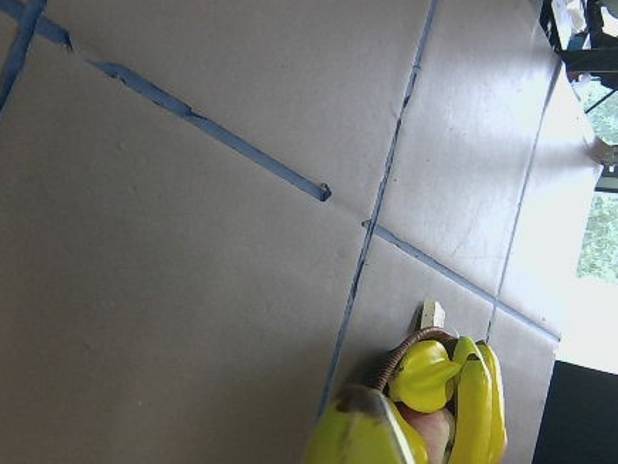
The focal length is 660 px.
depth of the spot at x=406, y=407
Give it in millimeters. 681 millimeters
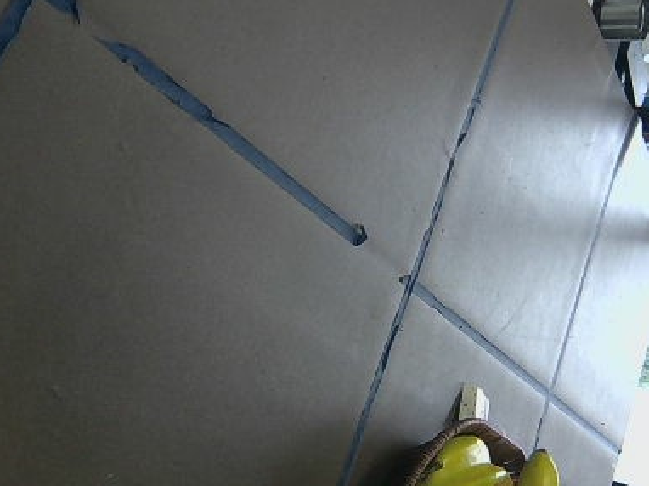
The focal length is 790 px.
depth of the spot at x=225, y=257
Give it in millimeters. 469 millimeters
